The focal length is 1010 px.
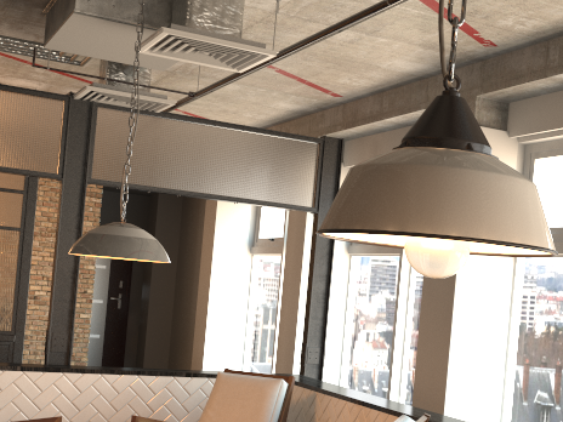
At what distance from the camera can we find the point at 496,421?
672 centimetres

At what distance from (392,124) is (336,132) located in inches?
34.1

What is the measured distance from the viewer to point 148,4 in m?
6.00

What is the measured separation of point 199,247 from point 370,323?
5073 millimetres

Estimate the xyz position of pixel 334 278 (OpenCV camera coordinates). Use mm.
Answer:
(496, 618, 9341)

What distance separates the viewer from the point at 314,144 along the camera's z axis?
27.8ft

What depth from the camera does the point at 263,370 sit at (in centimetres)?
1133

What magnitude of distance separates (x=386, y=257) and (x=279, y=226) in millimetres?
2824

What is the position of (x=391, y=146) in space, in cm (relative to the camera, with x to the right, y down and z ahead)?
(93, -54, 853)

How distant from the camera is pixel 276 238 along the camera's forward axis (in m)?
11.4

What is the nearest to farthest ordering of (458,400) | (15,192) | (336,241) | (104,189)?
(458,400)
(15,192)
(336,241)
(104,189)

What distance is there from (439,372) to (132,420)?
1976 millimetres

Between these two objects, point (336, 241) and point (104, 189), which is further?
point (104, 189)

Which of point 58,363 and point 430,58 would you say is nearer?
point 430,58

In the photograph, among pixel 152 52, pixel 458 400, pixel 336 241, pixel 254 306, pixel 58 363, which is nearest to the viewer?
pixel 152 52

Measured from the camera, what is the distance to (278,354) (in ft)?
31.3

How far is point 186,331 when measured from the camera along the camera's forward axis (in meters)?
13.8

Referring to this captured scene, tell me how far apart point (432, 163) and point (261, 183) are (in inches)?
273

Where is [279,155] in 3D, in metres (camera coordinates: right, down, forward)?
(0.01, -0.44, 8.38)

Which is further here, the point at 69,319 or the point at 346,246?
the point at 346,246

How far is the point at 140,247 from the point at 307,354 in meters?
3.34

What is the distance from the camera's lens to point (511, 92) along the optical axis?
6520 mm

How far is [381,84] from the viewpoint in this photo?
7871 mm
